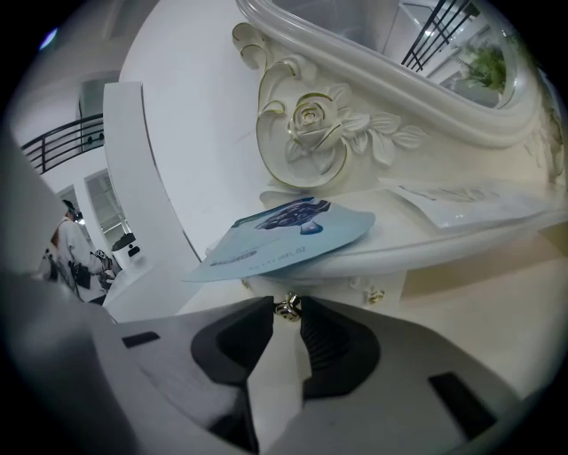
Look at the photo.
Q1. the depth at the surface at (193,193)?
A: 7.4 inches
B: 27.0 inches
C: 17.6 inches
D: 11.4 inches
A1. C

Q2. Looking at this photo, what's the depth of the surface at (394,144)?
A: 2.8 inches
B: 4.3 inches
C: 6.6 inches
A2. B

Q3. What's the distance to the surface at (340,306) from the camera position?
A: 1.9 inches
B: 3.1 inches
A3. B

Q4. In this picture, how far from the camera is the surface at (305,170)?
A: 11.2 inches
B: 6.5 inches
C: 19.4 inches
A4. B

